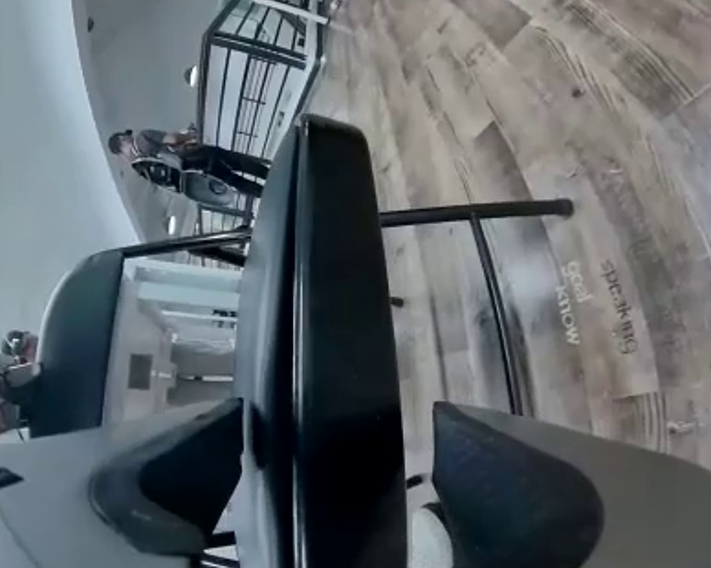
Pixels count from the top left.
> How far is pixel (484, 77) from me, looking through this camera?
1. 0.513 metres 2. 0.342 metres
1
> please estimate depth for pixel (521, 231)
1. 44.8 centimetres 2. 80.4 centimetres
1
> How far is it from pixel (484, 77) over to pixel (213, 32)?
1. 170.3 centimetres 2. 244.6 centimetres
2
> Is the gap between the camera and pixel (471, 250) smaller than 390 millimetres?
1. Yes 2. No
2
